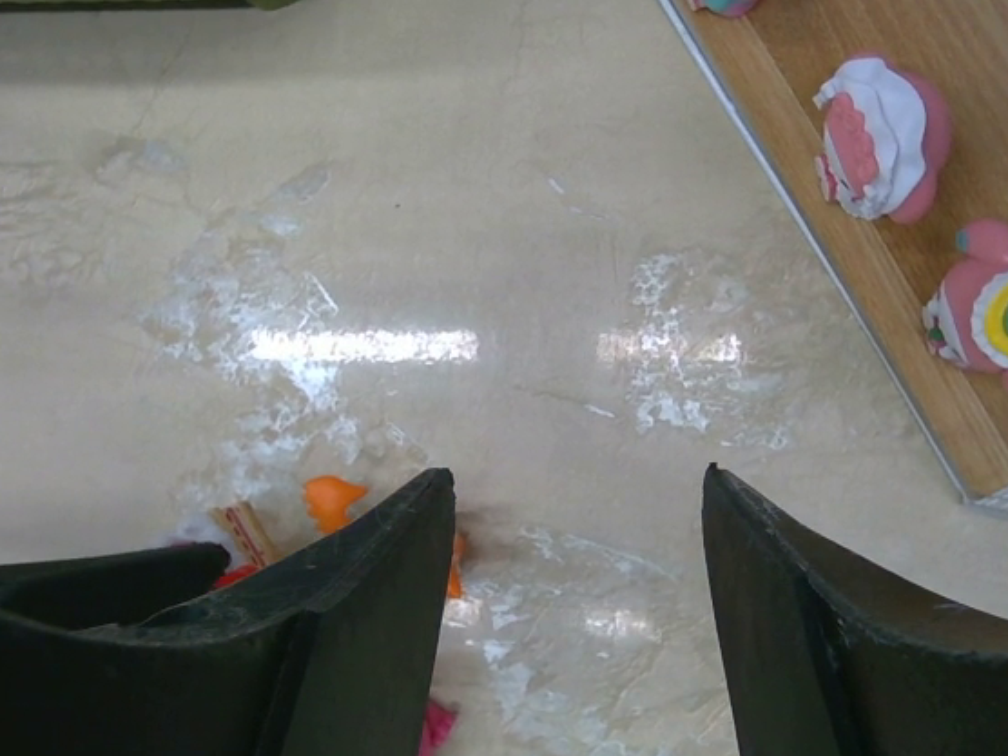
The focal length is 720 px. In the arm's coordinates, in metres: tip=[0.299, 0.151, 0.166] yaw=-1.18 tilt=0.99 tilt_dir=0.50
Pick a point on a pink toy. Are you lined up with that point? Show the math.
Pink toy: pixel (887, 138)
Going straight down, the gripper lands at: (636, 479)
Offset right in the image ≈ 0.086 m
Offset up in the image ≈ 0.106 m
Image right, in the arm's axes = (cos(yaw), sin(yaw)) = (cos(-1.18), sin(-1.18)) = (0.381, -0.925)
Image up, in the arm's axes = (-sin(yaw), cos(yaw)) = (0.925, 0.381)
Move = offset right × image right + offset up × image up = 0.086 × (0.381, -0.925) + 0.106 × (0.925, 0.381) = (0.131, -0.039) m
Target = tip + move = (0.299, 0.151) + (0.131, -0.039) = (0.430, 0.112) m
Length of the move = √(0.131² + (-0.039)²) = 0.137 m
Lined up (within 0.02 m)? 0.137 ≥ 0.02, so no
